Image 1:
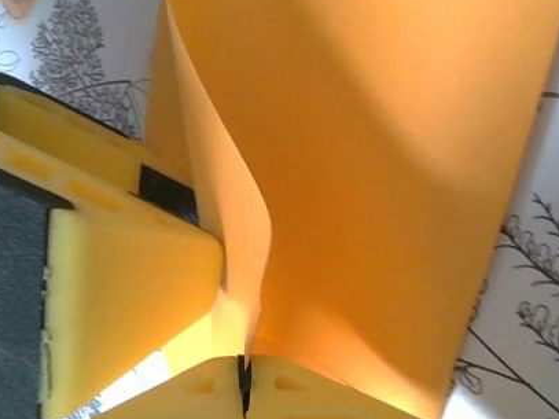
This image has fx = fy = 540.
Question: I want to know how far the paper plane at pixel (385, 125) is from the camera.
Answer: 10.3cm

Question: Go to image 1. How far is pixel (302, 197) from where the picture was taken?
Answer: 11.7cm

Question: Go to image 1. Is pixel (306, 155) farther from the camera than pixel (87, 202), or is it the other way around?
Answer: pixel (306, 155)

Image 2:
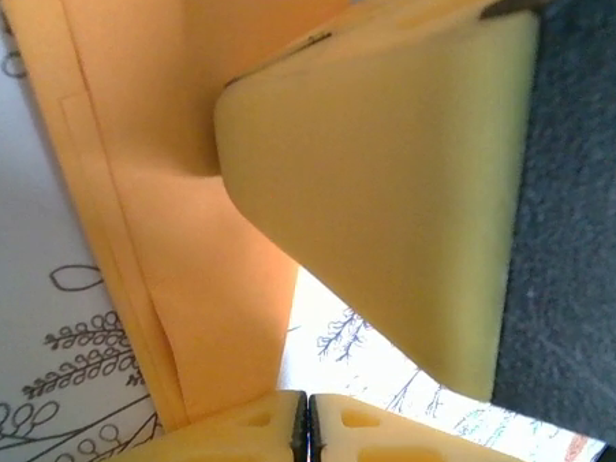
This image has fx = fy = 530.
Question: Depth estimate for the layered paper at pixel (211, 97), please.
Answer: 6.6cm

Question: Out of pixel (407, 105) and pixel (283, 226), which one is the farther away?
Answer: pixel (283, 226)

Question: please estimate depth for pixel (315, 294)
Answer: 9.4cm

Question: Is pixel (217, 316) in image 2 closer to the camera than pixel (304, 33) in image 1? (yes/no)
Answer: yes

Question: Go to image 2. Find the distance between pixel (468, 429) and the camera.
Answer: 16.4cm

